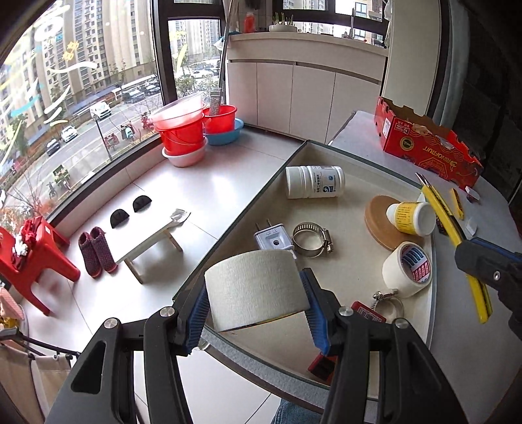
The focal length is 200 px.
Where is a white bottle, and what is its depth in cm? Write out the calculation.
Position in the image: (315, 182)
Edges: (314, 165), (315, 198)
Apparent span = √((315 - 314)² + (198 - 165)²) = 33 px
True span ≈ 3.8 cm
Distance = focal length · true span / apparent span = 200 · 3.8 / 33 = 23.0 cm
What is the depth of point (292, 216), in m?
0.222
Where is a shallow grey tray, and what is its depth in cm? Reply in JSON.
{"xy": [356, 165], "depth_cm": 26.7}
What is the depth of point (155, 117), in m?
0.936
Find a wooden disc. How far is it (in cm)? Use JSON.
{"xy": [378, 222], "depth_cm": 19.4}
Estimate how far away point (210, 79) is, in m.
1.299
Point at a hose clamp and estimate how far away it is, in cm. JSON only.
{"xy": [312, 239], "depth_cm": 20.2}
